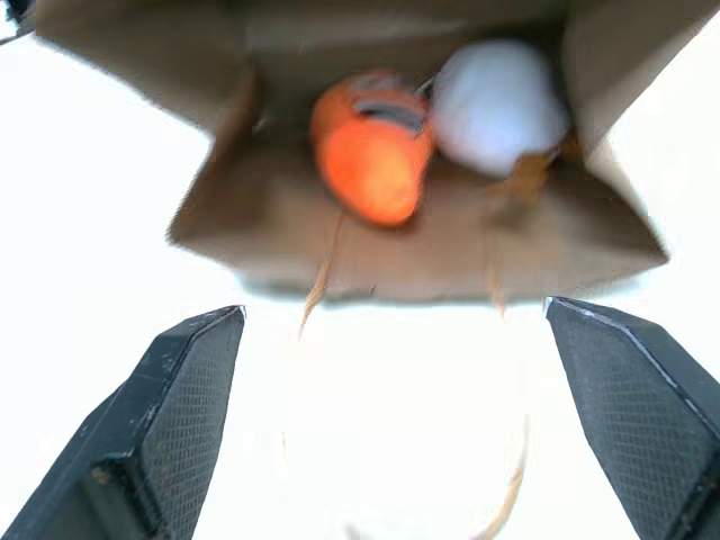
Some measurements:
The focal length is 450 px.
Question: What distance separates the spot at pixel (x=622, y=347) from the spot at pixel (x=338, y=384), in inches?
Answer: ~5.5 in

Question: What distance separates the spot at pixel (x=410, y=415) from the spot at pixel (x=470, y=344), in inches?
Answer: ~1.7 in

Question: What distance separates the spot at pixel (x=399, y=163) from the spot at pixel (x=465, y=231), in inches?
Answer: ~1.9 in

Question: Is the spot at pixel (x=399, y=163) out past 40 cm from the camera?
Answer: no

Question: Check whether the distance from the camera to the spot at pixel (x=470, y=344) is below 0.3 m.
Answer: yes

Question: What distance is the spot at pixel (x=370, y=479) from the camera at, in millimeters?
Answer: ~174 mm

